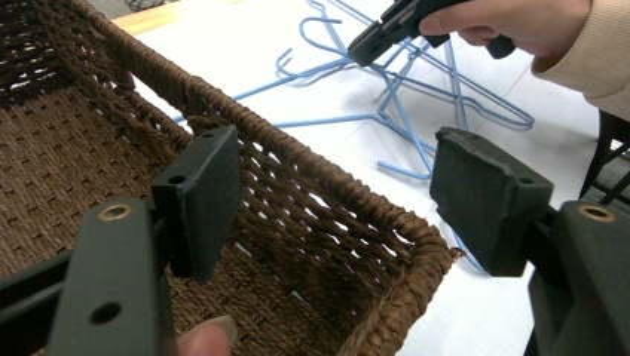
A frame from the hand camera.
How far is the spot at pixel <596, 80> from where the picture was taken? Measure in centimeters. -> Maybe 27.3 cm.
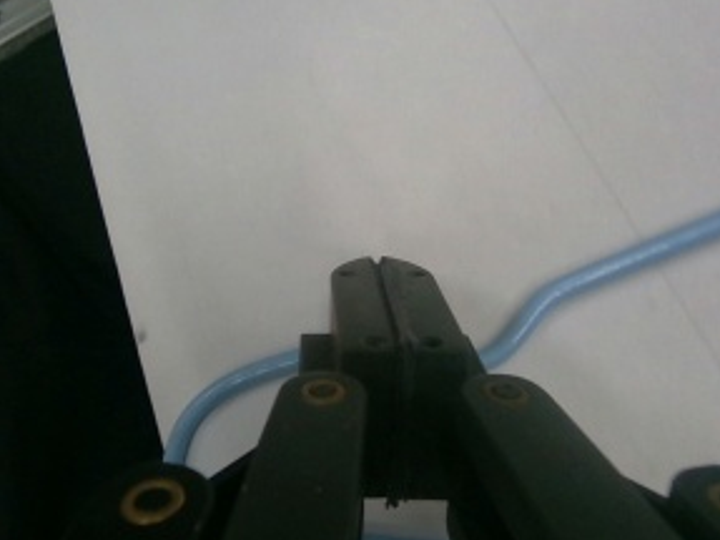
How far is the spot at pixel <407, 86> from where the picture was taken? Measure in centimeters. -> Maybe 12.8 cm.
